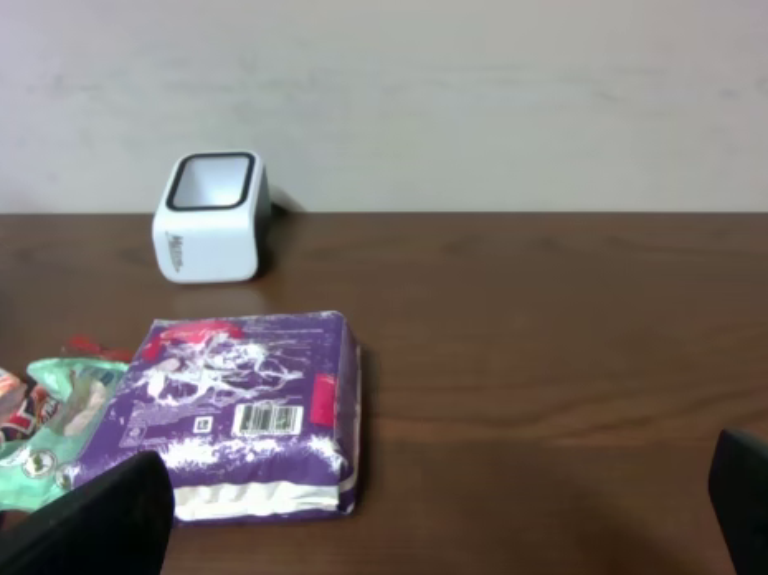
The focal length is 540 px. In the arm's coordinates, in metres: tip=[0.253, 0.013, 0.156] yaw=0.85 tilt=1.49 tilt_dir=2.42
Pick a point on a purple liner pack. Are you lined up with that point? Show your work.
Purple liner pack: at (237, 399)
Going straight down, the gripper lands: below the image
Gap right in the image ≈ -0.097 m
Gap up in the image ≈ 0.140 m
Image right, in the arm's axes = (cos(yaw), sin(yaw)) = (cos(0.85), sin(0.85)) = (0.660, 0.751)
Image up, in the arm's axes = (-sin(yaw), cos(yaw)) = (-0.751, 0.660)
Move = gap right × image right + gap up × image up = -0.097 × (0.660, 0.751) + 0.140 × (-0.751, 0.660) = (-0.169, 0.020) m
Target = tip + move = (0.253, 0.013) + (-0.169, 0.020) = (0.084, 0.033) m
Length of the move = √((-0.169)² + 0.020²) = 0.170 m
Lined up (within 0.02 m)? 0.170 ≥ 0.02, so no
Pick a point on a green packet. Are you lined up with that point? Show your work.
Green packet: at (9, 476)
Going straight down, the gripper lands: below the image
Gap right in the image ≈ -0.198 m
Gap up in the image ≈ 0.109 m
Image right, in the arm's axes = (cos(yaw), sin(yaw)) = (cos(0.85), sin(0.85)) = (0.660, 0.751)
Image up, in the arm's axes = (-sin(yaw), cos(yaw)) = (-0.751, 0.660)
Move = gap right × image right + gap up × image up = -0.198 × (0.660, 0.751) + 0.109 × (-0.751, 0.660) = (-0.213, -0.077) m
Target = tip + move = (0.253, 0.013) + (-0.213, -0.077) = (0.040, -0.064) m
Length of the move = √((-0.213)² + (-0.077)²) = 0.226 m
Lined up (within 0.02 m)? 0.226 ≥ 0.02, so no
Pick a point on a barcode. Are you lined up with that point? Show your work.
Barcode: at (261, 420)
Going straight down, the gripper lands: below the image
Gap right in the image ≈ -0.081 m
Gap up in the image ≈ 0.127 m
Image right, in the arm's axes = (cos(yaw), sin(yaw)) = (cos(0.85), sin(0.85)) = (0.660, 0.751)
Image up, in the arm's axes = (-sin(yaw), cos(yaw)) = (-0.751, 0.660)
Move = gap right × image right + gap up × image up = -0.081 × (0.660, 0.751) + 0.127 × (-0.751, 0.660) = (-0.149, 0.023) m
Target = tip + move = (0.253, 0.013) + (-0.149, 0.023) = (0.104, 0.036) m
Length of the move = √((-0.149)² + 0.023²) = 0.151 m
Lined up (within 0.02 m)? 0.151 ≥ 0.02, so no
